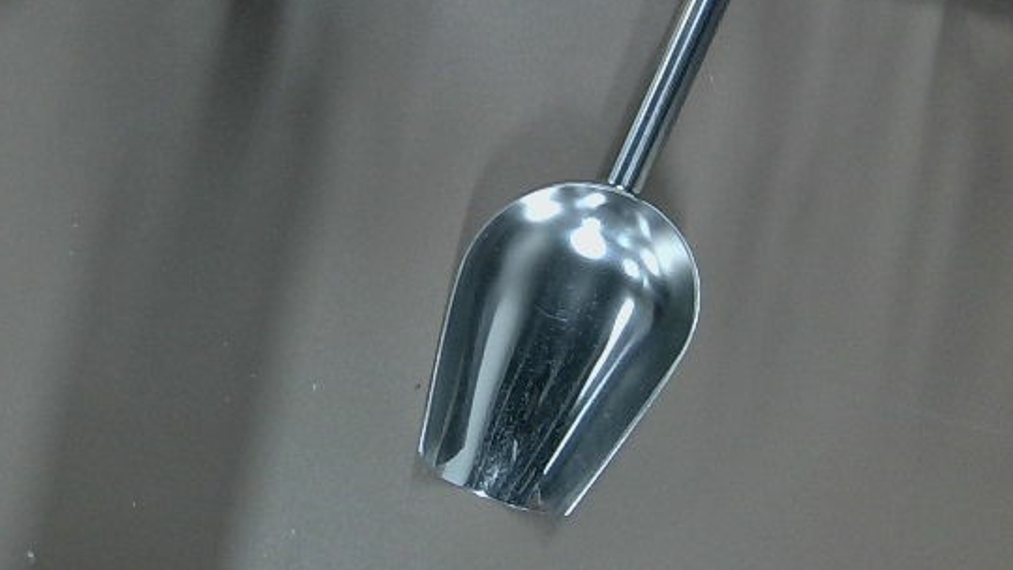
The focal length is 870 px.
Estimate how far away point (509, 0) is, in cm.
38.7
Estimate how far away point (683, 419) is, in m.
0.388
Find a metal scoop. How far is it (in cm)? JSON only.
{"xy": [569, 325], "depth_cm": 36.2}
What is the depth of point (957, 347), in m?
0.394
